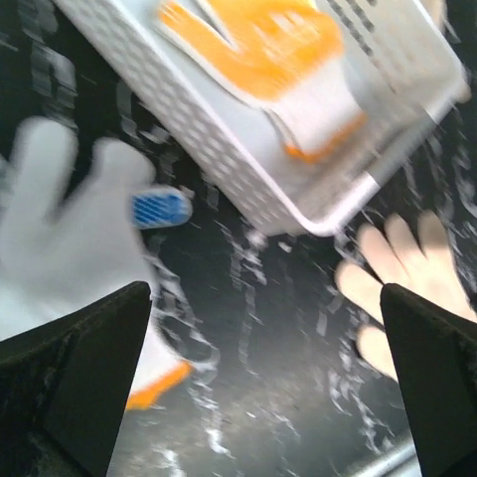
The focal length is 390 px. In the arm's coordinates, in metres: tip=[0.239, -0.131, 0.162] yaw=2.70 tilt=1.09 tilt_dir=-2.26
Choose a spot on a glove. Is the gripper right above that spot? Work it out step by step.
Glove: pixel (275, 55)
Spot straight below the gripper: (178, 297)
Offset right in the picture ≈ 0.062 m
Offset up in the picture ≈ 0.193 m
Picture right, in the arm's axes = (cos(yaw), sin(yaw)) = (cos(2.70), sin(2.70)) = (-0.904, 0.427)
Picture up, in the arm's axes = (-sin(yaw), cos(yaw)) = (-0.427, -0.904)
Move = offset right · picture right + offset up · picture up = 0.062 · (-0.904, 0.427) + 0.193 · (-0.427, -0.904) = (-0.138, -0.148) m
Target = tip + move = (0.239, -0.131) + (-0.138, -0.148) = (0.101, -0.279) m
Distance to move = √((-0.138)² + (-0.148)²) = 0.202 m
Lined up (within 0.02 m)? 0.202 ≥ 0.02, so no
